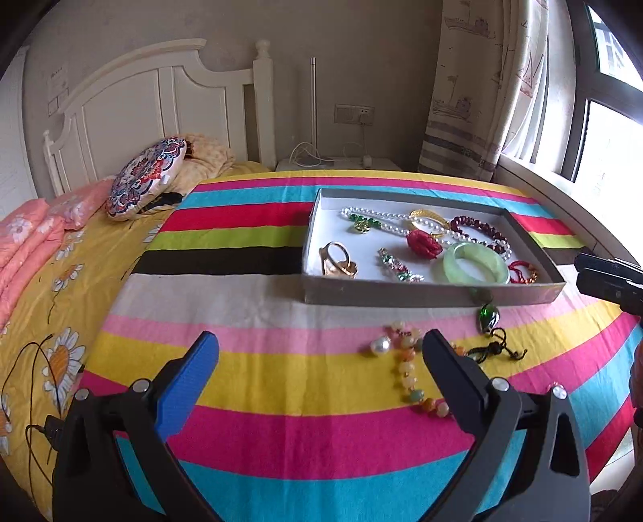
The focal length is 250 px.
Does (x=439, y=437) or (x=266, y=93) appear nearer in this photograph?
(x=439, y=437)

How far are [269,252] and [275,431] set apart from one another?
0.179 metres

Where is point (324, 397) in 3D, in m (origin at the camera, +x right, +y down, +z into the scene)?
(0.002, 0.086, 0.144)

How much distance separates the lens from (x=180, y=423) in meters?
0.064

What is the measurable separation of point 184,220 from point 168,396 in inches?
12.56

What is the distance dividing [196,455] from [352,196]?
320 mm

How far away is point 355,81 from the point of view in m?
0.834

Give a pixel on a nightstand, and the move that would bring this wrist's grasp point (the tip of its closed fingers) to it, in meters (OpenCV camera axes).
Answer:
(333, 163), offset (0.051, -0.446, 0.823)

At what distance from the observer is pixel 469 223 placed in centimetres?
29.9

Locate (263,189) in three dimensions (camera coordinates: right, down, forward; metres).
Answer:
(-0.096, -0.124, 0.392)

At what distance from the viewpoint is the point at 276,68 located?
775 mm

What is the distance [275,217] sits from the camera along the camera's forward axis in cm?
32.0

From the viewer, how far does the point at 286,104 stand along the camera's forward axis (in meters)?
0.883

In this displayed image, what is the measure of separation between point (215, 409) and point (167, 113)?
1179mm

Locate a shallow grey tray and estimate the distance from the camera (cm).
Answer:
(434, 296), 18.8 cm

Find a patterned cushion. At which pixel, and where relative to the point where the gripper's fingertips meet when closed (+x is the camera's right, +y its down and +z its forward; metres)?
[147, 178], offset (-0.525, -0.294, 0.453)

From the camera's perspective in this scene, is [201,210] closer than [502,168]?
Yes

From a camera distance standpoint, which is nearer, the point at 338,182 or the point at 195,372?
the point at 195,372

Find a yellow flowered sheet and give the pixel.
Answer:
[60, 281]

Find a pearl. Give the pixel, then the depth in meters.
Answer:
(380, 345), 0.164 meters

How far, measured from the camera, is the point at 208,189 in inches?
16.03

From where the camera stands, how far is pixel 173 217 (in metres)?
0.330

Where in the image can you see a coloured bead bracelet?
(409, 373)
